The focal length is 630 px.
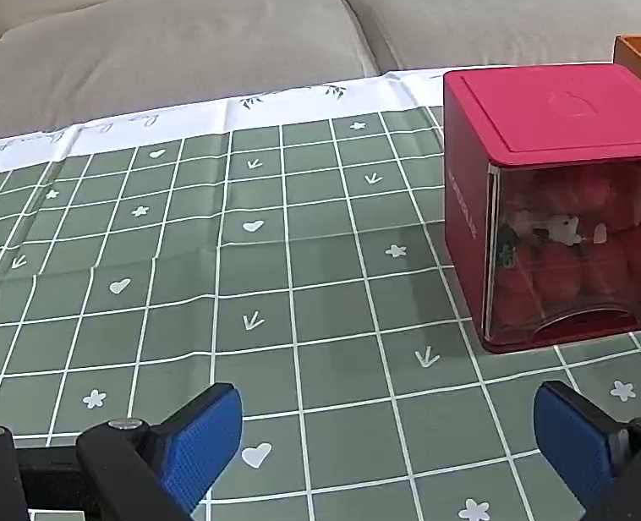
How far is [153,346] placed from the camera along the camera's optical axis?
1.181ft

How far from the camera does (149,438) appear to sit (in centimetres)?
10.5

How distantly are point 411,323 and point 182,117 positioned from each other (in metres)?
0.372

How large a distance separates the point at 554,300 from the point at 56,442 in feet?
0.898

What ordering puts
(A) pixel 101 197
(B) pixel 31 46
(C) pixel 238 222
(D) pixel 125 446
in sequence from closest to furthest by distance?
(D) pixel 125 446 < (C) pixel 238 222 < (A) pixel 101 197 < (B) pixel 31 46

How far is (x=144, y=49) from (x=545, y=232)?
0.682 meters

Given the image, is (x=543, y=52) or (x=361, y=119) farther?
(x=543, y=52)

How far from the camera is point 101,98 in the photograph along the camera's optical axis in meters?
0.704

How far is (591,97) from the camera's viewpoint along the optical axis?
30.5cm

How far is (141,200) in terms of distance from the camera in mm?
496

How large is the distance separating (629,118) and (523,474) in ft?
0.594

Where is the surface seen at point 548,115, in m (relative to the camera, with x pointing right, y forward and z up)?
(0.112, 0.292, 0.072)

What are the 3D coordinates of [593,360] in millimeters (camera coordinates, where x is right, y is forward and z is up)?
(143, 310, -54)

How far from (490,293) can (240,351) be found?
0.461 feet

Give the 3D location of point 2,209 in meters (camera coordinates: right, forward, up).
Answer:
(-0.288, 0.515, 0.044)

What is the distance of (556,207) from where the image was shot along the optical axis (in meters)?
0.281

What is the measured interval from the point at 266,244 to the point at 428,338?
14.0cm

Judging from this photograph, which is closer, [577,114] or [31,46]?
[577,114]

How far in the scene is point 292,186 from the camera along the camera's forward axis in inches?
19.17

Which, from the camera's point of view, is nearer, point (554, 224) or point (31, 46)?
point (554, 224)

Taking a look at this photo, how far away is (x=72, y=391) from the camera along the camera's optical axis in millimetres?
337

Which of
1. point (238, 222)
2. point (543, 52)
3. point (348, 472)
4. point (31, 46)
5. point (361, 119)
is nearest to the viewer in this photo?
point (348, 472)

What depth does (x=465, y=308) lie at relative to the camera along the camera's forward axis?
357 millimetres
